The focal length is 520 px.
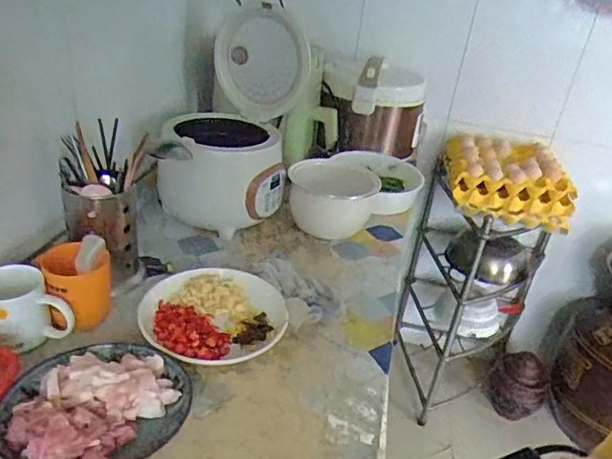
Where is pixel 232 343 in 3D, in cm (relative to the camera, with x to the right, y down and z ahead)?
(-10.1, 15.6, 70.8)

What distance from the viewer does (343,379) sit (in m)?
0.701

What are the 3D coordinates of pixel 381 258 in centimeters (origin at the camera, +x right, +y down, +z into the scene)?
(14.3, 5.5, 98.4)

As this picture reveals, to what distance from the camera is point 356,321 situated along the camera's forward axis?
2.675 feet

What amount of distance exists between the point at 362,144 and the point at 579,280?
94.8 centimetres

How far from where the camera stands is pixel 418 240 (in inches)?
69.12

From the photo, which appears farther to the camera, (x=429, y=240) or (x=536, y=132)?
(x=429, y=240)

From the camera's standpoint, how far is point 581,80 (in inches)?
59.59

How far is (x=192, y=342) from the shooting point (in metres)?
0.691

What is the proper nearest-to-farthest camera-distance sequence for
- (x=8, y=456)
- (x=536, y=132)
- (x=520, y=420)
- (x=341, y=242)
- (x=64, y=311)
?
1. (x=8, y=456)
2. (x=64, y=311)
3. (x=341, y=242)
4. (x=536, y=132)
5. (x=520, y=420)

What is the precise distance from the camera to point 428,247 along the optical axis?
5.813ft

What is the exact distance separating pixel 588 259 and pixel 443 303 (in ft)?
1.608

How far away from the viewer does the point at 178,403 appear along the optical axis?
59.9 cm

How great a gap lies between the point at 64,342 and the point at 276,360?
28.6 centimetres

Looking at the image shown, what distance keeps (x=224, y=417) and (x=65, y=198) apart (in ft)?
1.269

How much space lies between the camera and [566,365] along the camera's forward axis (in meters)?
1.601

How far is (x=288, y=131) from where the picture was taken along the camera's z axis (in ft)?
3.820

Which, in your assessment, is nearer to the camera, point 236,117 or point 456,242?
point 236,117

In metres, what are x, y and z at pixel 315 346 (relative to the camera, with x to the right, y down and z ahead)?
(0.014, 0.169, 0.752)

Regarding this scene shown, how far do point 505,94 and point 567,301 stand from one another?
0.743 metres

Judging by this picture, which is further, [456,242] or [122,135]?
[456,242]

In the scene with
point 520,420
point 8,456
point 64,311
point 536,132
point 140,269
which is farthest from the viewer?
point 520,420

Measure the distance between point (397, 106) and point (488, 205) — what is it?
1.145 feet
